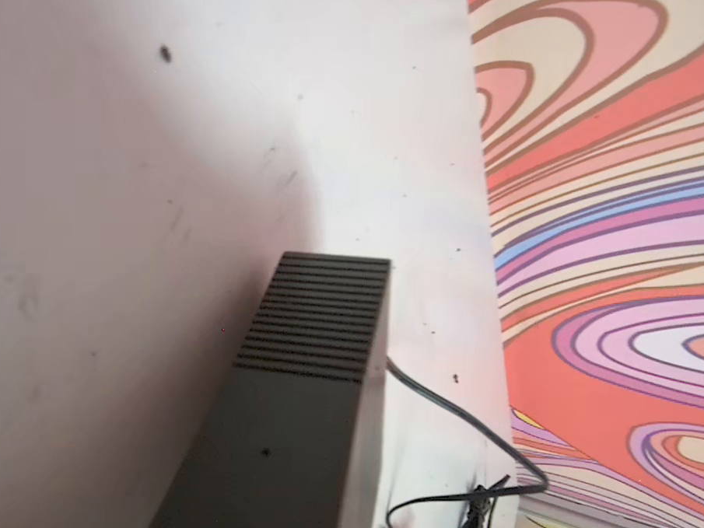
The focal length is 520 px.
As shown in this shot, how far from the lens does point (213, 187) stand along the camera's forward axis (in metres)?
0.12

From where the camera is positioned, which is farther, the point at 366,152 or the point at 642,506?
the point at 642,506

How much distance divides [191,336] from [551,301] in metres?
0.47

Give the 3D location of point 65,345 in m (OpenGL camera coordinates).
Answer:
(-0.050, -0.013, -0.082)

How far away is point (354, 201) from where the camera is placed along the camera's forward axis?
0.19m

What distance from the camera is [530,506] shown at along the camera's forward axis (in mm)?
918

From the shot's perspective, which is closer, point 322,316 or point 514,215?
point 322,316

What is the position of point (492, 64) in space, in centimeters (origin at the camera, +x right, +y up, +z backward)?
(7.7, 11.1, -36.3)

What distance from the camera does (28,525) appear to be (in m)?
0.08

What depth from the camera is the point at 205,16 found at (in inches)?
4.34

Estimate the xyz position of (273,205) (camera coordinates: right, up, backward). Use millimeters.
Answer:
(-22, 15, -142)

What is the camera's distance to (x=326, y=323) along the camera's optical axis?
0.12 m

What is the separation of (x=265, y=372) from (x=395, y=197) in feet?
0.47

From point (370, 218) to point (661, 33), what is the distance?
0.702 feet

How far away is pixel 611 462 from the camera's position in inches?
29.79

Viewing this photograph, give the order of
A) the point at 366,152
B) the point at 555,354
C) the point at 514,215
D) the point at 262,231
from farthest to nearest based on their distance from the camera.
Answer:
1. the point at 555,354
2. the point at 514,215
3. the point at 366,152
4. the point at 262,231

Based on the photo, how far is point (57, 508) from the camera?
3.25 inches

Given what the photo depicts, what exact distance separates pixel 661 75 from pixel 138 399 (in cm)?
34.6

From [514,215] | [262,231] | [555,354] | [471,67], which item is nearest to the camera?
[262,231]

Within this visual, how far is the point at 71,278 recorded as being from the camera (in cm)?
8.2

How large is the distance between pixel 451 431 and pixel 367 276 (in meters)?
0.28

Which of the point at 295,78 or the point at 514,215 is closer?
the point at 295,78

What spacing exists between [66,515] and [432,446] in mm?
280
